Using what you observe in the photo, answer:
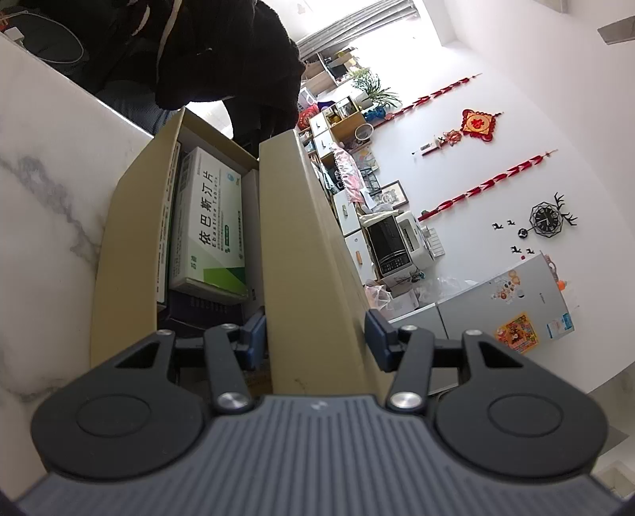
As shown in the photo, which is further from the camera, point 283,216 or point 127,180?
point 127,180

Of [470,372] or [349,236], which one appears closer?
[470,372]

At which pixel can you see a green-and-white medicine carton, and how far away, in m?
(208, 222), 0.178 m

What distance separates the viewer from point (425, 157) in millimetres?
2654

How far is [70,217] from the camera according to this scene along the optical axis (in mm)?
173

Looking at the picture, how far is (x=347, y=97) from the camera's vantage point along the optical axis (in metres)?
3.196

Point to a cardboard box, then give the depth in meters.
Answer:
[122, 258], 0.149 meters

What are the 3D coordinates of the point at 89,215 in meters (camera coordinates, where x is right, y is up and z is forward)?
(-0.194, 0.025, 0.192)

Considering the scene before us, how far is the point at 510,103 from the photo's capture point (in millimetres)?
2309

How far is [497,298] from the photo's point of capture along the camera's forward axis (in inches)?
56.97

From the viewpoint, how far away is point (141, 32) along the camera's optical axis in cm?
45.2

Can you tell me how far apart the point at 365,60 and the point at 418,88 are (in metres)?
1.304

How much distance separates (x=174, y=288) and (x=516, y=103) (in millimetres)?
3320

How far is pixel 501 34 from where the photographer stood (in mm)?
1970

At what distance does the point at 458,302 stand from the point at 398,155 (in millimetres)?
1776

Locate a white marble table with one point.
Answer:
(43, 190)

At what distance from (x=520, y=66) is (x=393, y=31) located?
98.57 inches

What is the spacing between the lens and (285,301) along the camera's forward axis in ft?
0.427

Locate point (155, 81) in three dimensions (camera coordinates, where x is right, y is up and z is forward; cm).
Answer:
(-44.9, 45.0, 62.4)

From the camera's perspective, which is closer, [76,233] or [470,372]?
[470,372]
